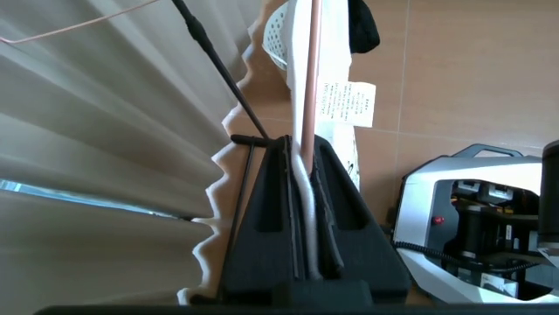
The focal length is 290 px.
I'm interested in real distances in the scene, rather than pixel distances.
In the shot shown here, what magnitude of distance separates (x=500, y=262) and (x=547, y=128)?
29.56 inches

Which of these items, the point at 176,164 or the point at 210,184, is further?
the point at 210,184

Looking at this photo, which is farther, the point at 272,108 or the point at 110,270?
the point at 272,108

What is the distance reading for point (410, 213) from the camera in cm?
87.6

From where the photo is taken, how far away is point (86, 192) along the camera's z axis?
2.298ft

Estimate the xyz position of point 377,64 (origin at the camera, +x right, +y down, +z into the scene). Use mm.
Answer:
(518, -481, 1430)

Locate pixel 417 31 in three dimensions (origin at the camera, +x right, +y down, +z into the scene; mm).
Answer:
(727, -650, 1432)

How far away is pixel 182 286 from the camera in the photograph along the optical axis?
1.143 m

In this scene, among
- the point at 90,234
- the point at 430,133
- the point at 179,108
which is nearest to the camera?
the point at 90,234

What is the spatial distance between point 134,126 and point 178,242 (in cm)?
55.7

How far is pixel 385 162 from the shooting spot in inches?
50.01

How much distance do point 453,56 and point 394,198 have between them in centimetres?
76.4

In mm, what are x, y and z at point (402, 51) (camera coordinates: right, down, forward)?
(640, -546, 1422)

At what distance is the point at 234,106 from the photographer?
1.471 meters

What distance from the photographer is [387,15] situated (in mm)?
1503

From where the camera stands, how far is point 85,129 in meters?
0.707

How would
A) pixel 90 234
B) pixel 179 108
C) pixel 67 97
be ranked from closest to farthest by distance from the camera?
pixel 67 97 → pixel 90 234 → pixel 179 108

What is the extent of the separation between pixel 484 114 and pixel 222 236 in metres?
1.300

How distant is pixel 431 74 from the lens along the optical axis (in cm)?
134.8

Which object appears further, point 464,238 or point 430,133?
point 430,133

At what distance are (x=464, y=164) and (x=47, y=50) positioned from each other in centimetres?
112.3

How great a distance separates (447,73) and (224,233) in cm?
129.4

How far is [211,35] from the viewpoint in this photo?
3.720ft
